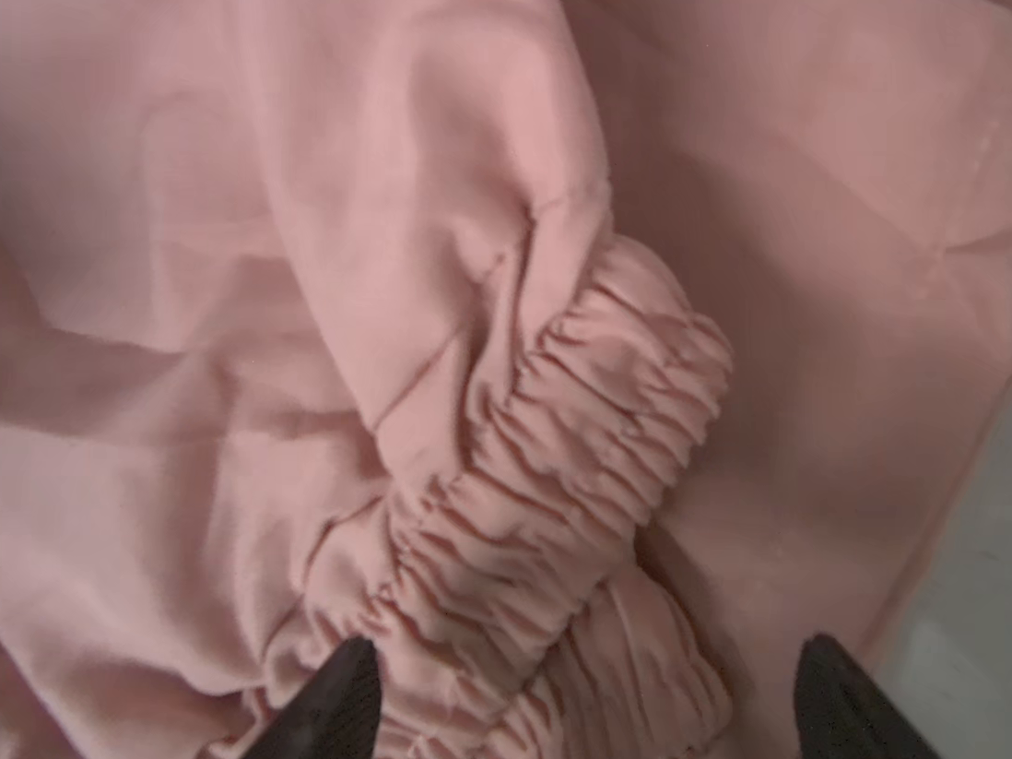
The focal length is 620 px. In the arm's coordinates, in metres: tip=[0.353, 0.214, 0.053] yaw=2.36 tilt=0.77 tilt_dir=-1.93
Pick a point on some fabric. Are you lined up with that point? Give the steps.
Fabric: pixel (263, 376)
Where the gripper would land if lowered straight down: (611, 642)
Offset right in the image: about -0.063 m
Offset up in the image: about 0.043 m
Image right, in the arm's axes = (cos(yaw), sin(yaw)) = (cos(2.36), sin(2.36)) = (-0.710, 0.704)
Image up, in the arm's axes = (-sin(yaw), cos(yaw)) = (-0.704, -0.710)
Move = offset right * image right + offset up * image up = -0.063 * (-0.710, 0.704) + 0.043 * (-0.704, -0.710) = (0.014, -0.075) m
Goal = tip + move = (0.353, 0.214) + (0.014, -0.075) = (0.367, 0.139) m
Length of the move = sqrt(0.014^2 + (-0.075)^2) = 0.076 m
Lined up (within 0.02 m)? 0.076 >= 0.02, so no
